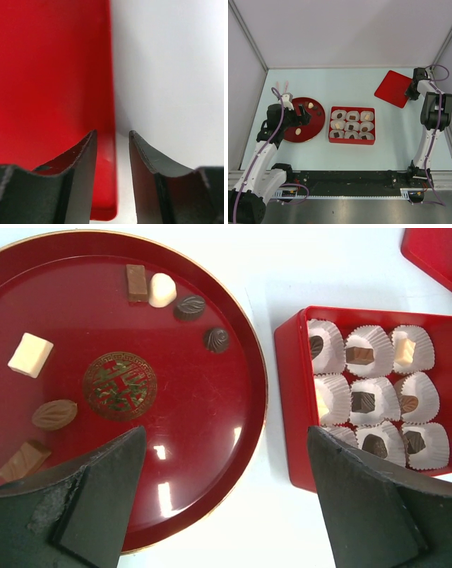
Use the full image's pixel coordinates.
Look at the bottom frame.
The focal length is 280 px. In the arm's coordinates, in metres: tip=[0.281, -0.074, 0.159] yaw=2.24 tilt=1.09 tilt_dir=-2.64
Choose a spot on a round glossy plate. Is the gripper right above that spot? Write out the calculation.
Round glossy plate: at (212, 412)
Where the gripper would land: (183, 441)
Offset right in the picture ≈ 0.030 m
Offset up in the picture ≈ 0.032 m
Picture right, in the arm's axes = (cos(yaw), sin(yaw)) = (cos(2.24), sin(2.24)) = (-0.620, 0.784)
Picture up, in the arm's axes = (-sin(yaw), cos(yaw)) = (-0.784, -0.620)
Move = offset right × picture right + offset up × picture up = 0.030 × (-0.620, 0.784) + 0.032 × (-0.784, -0.620) = (-0.044, 0.004) m
Target = tip + move = (0.281, -0.074) + (-0.044, 0.004) = (0.237, -0.070) m
Length of the move = √((-0.044)² + 0.004²) = 0.044 m
Lined up (within 0.02 m)? 0.044 ≥ 0.02, so no
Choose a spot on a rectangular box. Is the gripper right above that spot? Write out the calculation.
Rectangular box: at (291, 405)
Where the gripper would land: (183, 441)
Offset right in the picture ≈ 0.118 m
Offset up in the picture ≈ 0.041 m
Picture right, in the arm's axes = (cos(yaw), sin(yaw)) = (cos(2.24), sin(2.24)) = (-0.620, 0.784)
Picture up, in the arm's axes = (-sin(yaw), cos(yaw)) = (-0.784, -0.620)
Move = offset right × picture right + offset up × picture up = 0.118 × (-0.620, 0.784) + 0.041 × (-0.784, -0.620) = (-0.105, 0.067) m
Target = tip + move = (0.281, -0.074) + (-0.105, 0.067) = (0.176, -0.007) m
Length of the move = √((-0.105)² + 0.067²) = 0.125 m
Lined up (within 0.02 m)? 0.125 ≥ 0.02, so no
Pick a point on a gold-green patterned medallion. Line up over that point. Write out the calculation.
Gold-green patterned medallion: at (118, 385)
Where the gripper would land: (183, 441)
Offset right in the picture ≈ -0.066 m
Offset up in the picture ≈ 0.055 m
Picture right, in the arm's axes = (cos(yaw), sin(yaw)) = (cos(2.24), sin(2.24)) = (-0.620, 0.784)
Picture up, in the arm's axes = (-sin(yaw), cos(yaw)) = (-0.784, -0.620)
Move = offset right × picture right + offset up × picture up = -0.066 × (-0.620, 0.784) + 0.055 × (-0.784, -0.620) = (-0.002, -0.086) m
Target = tip + move = (0.281, -0.074) + (-0.002, -0.086) = (0.279, -0.160) m
Length of the move = √((-0.002)² + (-0.086)²) = 0.086 m
Lined up already (within 0.02 m)? 0.086 ≥ 0.02, so no
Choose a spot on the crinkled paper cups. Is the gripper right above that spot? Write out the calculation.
Crinkled paper cups: at (374, 344)
Where the gripper would land: (183, 441)
Offset right in the picture ≈ 0.256 m
Offset up in the picture ≈ 0.132 m
Picture right, in the arm's axes = (cos(yaw), sin(yaw)) = (cos(2.24), sin(2.24)) = (-0.620, 0.784)
Picture up, in the arm's axes = (-sin(yaw), cos(yaw)) = (-0.784, -0.620)
Move = offset right × picture right + offset up × picture up = 0.256 × (-0.620, 0.784) + 0.132 × (-0.784, -0.620) = (-0.262, 0.119) m
Target = tip + move = (0.281, -0.074) + (-0.262, 0.119) = (0.019, 0.045) m
Length of the move = √((-0.262)² + 0.119²) = 0.288 m
Lined up (within 0.02 m)? 0.288 ≥ 0.02, so no
